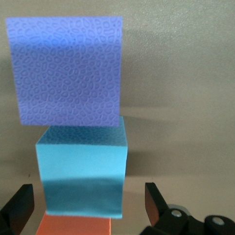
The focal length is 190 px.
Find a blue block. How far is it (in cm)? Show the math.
Position in the image: (82, 171)
Edge pixels: (41, 179), (126, 166)
Apparent span = √((126 - 41)² + (179 - 166)²) = 86 px
Actual span ≈ 5.9 cm
Depth = focal length · actual span / apparent span = 190 · 5.9 / 86 = 13.0 cm
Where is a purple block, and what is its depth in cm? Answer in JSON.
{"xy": [67, 68], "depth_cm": 9.7}
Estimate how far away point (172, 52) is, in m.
0.152
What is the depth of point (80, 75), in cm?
9.8
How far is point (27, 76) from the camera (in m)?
0.101
